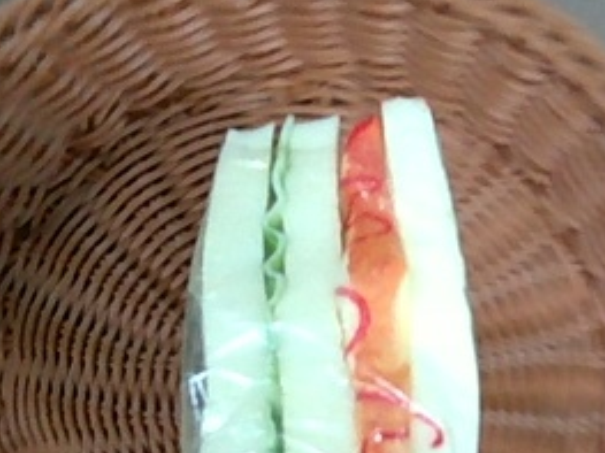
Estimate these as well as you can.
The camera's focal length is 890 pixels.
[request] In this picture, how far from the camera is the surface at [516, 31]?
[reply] 26.3 centimeters
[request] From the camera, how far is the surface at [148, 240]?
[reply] 32.4 centimeters
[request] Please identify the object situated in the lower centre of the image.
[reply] It is a layered sandwich in clear plastic wrapping.
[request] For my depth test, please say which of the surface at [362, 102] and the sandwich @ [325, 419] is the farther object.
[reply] The surface at [362, 102]
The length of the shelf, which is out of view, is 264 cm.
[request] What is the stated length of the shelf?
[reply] The stated length of the shelf is 264 cm.
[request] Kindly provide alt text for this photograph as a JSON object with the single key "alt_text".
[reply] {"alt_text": "A wrapped sandwich with pale bread and green and orange-red fillings resting in a brown wicker basket."}
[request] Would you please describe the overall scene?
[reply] The photograph shows a sandwich in transparent wrapping inside a brown woven basket. Three pale layers of bread enclose a wavy green filling on the left and an orange filling with red strands on the right. The weave of the basket fills most of the background.
